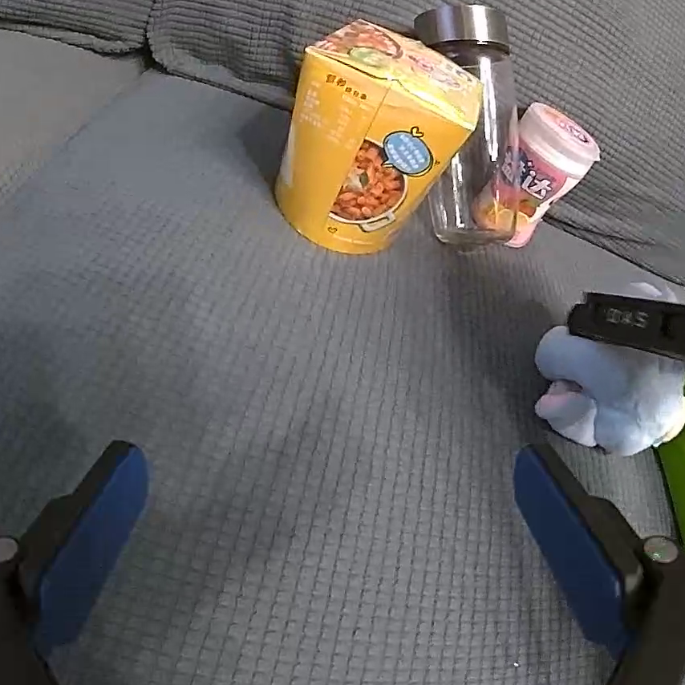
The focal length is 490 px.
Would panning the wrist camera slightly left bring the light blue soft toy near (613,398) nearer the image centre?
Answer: no
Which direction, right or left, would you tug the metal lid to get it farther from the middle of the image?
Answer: right
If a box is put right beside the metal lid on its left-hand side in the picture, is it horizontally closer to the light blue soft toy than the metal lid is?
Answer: no
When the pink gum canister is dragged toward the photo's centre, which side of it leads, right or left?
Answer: left
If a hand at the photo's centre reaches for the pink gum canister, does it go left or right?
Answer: right
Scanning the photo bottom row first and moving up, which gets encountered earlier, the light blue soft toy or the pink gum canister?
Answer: the light blue soft toy
